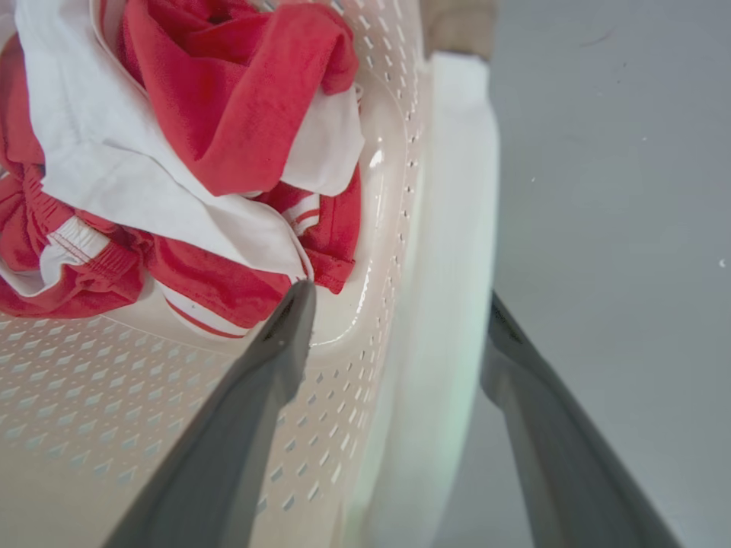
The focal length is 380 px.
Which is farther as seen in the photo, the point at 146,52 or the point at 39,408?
the point at 39,408

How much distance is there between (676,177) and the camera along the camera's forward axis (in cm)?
18.7

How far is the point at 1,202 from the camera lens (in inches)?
8.22

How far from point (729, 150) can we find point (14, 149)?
0.36 metres

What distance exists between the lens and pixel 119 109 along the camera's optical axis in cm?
16.8

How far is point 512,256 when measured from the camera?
216 millimetres

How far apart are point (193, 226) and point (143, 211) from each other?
0.98 inches

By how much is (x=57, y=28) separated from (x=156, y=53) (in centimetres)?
4.9

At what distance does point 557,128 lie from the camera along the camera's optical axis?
194 millimetres

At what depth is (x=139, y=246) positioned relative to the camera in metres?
0.23

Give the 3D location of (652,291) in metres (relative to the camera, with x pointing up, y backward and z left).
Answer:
(-0.010, -0.203, -0.162)

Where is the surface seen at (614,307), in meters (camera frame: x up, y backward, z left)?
(-0.019, -0.210, -0.144)

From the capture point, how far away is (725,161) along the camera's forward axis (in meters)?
0.18

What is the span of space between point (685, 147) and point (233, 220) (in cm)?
23.6

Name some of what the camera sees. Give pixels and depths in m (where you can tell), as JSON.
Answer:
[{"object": "white handle", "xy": [454, 189]}, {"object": "basket", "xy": [11, 380], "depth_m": 0.223}]

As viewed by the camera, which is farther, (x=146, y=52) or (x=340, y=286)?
(x=340, y=286)

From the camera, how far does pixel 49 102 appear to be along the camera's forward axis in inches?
6.80

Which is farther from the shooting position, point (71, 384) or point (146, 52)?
point (71, 384)
